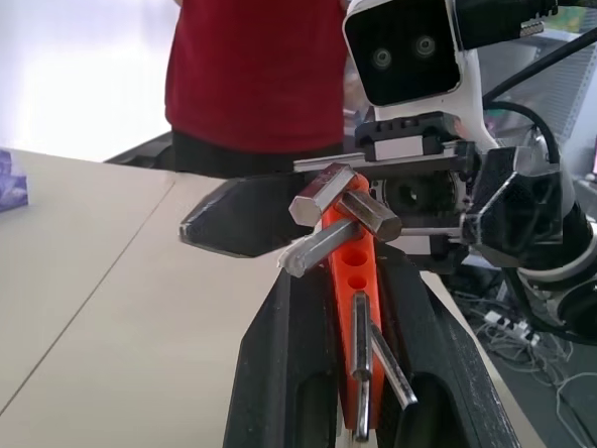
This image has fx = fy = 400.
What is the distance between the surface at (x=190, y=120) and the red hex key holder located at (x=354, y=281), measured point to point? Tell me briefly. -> Just about 0.84 m.
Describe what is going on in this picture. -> Black gripper fingers are holding an orange strip with holes, and several silver metal hex pieces stick out of it. Behind it are a pale tabletop, part of another robot arm in black and white, and a person in a red top. Cables lie on the floor at the lower right.
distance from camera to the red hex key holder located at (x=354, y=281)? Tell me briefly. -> Estimated at 0.07 m.
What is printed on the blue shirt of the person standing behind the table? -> The shirt is red, not blue, and no print is visible.
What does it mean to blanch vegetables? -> Boil them briefly, then cool them in ice water.
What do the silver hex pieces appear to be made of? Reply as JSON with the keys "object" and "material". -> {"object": "silver hex pieces", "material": "metal"}
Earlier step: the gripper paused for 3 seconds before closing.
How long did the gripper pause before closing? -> 3 seconds
